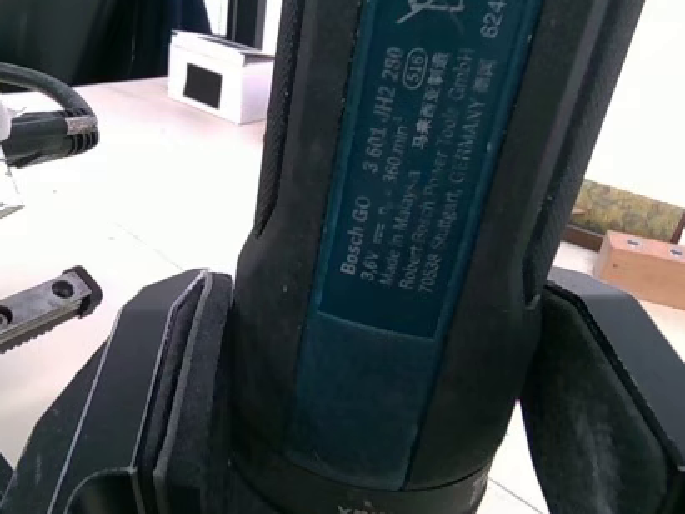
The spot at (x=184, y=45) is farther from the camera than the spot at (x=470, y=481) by 0.61 m.
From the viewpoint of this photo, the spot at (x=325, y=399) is 0.07 m away.
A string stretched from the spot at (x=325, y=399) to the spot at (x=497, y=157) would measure 0.03 m.
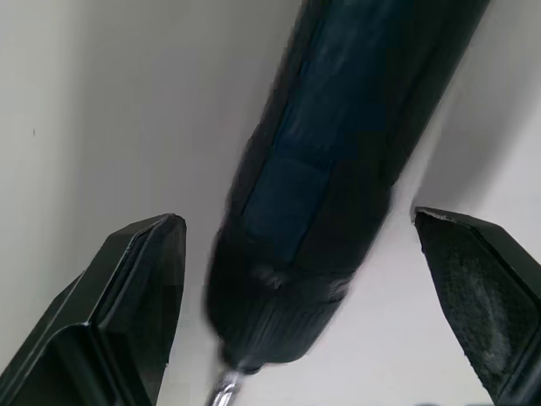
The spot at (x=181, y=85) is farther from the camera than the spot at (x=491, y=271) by 0.03 m.
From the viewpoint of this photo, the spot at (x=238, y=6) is 0.09 m away.
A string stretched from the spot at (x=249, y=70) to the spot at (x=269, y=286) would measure 0.06 m.
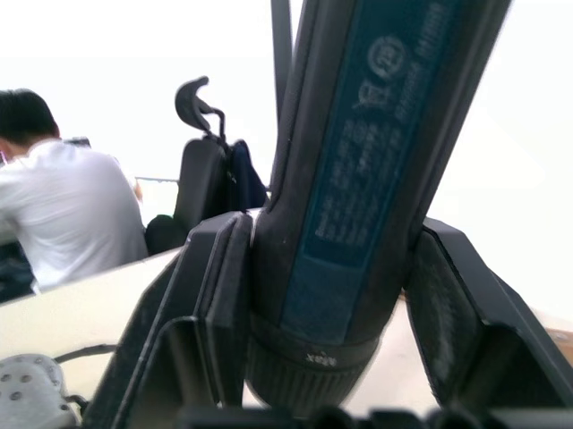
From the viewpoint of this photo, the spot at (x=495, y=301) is 0.06 m away.
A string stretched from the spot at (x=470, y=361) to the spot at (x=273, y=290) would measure 0.04 m.
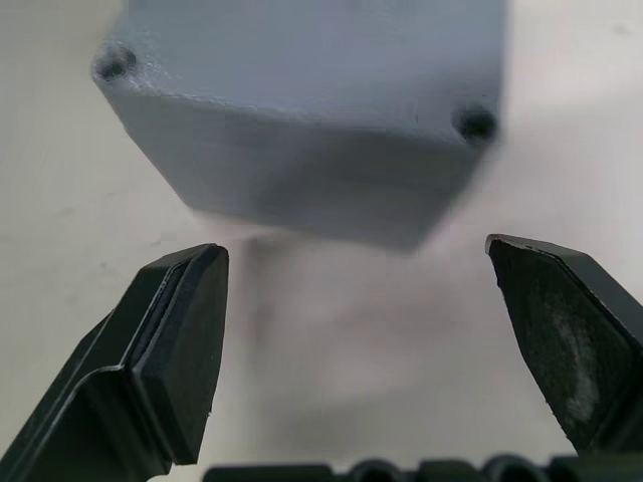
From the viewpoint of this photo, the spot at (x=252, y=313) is 0.11 m away.
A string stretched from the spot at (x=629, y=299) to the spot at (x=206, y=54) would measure 0.09 m.
